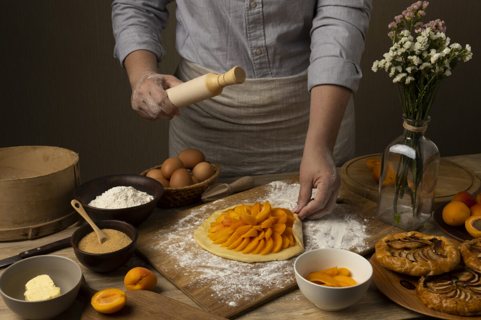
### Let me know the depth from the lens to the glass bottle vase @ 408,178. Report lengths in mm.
Approx. 1295 mm

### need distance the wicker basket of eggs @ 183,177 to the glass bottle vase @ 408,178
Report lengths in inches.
Approx. 18.1 in

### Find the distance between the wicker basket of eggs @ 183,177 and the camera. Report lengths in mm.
Approx. 1430 mm

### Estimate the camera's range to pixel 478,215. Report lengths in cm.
Approx. 128.2 cm

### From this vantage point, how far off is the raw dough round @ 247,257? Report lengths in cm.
Approx. 123.4 cm

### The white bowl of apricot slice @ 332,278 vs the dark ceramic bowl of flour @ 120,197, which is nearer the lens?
The white bowl of apricot slice

